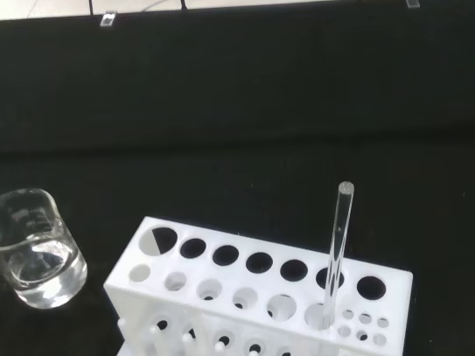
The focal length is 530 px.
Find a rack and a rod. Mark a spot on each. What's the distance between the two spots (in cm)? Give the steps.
Rack: pixel (261, 295), depth: about 40.0 cm
Rod: pixel (338, 242), depth: about 29.2 cm
Offset in the image plane: about 7.4 cm
Depth offset = 40.0 - 29.2 = 10.8 cm
Total distance = sqrt(offset in the image plane^2 + depth offset^2) = sqrt(7.4^2 + 10.8^2) = 13.1 cm
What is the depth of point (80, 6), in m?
2.445
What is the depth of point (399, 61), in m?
0.759
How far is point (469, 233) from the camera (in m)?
0.539
